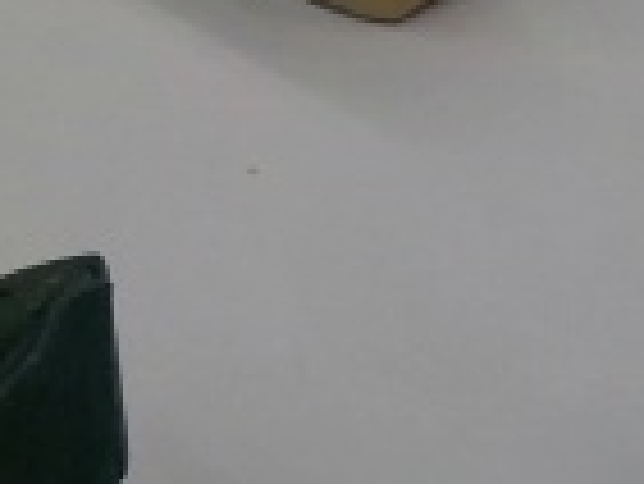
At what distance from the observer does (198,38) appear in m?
0.259

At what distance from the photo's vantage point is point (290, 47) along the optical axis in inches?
10.14

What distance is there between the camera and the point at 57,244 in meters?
0.202

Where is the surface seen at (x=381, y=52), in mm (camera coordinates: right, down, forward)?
(16, -49, 259)

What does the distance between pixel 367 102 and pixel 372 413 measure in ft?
0.306

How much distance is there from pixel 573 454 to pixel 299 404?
4.8cm

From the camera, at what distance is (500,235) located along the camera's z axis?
20.7 cm

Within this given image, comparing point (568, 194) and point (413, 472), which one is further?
point (568, 194)

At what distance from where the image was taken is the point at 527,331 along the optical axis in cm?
18.7

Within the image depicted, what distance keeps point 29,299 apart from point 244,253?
0.118 metres

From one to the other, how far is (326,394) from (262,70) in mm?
103

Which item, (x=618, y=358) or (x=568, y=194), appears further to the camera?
(x=568, y=194)

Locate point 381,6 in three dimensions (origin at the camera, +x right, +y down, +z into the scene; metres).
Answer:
(0.017, -0.063, 0.265)

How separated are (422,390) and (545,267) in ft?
0.139

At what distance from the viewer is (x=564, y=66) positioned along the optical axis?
0.258 metres

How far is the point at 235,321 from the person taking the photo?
188 mm

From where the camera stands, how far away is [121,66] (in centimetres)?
24.8

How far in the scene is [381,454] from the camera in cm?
16.6

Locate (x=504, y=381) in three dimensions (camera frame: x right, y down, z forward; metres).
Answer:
(0.034, 0.025, 0.178)

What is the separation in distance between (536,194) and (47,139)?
0.107 meters
